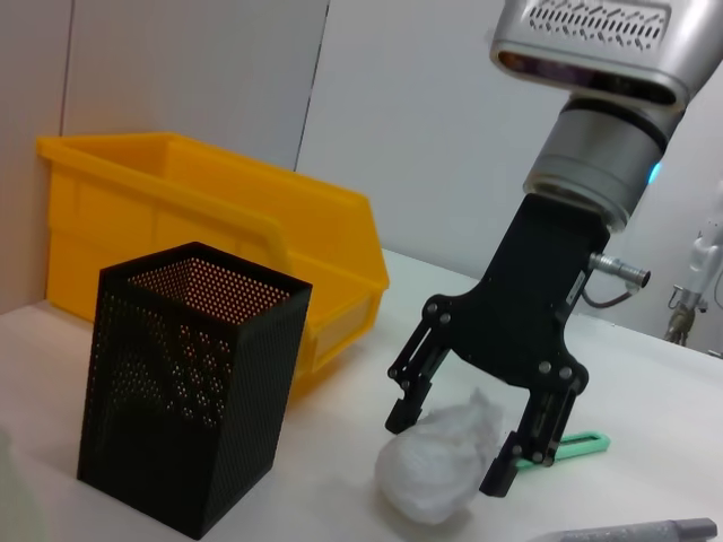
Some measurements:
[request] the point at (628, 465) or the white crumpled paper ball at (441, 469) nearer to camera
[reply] The white crumpled paper ball at (441, 469)
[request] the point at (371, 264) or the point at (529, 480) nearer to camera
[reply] The point at (529, 480)
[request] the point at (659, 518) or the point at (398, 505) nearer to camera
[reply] The point at (398, 505)
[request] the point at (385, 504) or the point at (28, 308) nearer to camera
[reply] The point at (385, 504)
